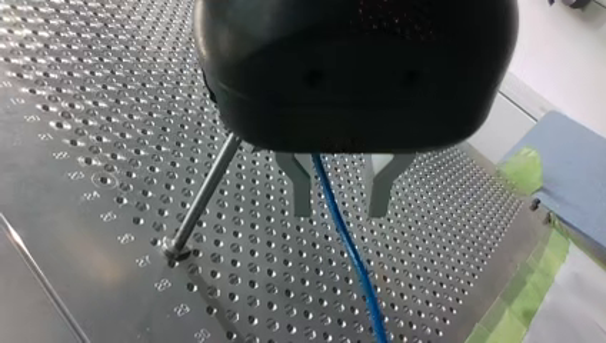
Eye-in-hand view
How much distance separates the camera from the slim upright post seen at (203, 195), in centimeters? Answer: 26 cm
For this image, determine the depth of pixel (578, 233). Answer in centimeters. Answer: 74 cm
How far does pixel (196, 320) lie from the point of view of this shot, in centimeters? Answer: 26 cm
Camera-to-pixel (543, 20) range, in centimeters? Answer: 120 cm
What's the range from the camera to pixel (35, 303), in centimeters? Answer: 22 cm
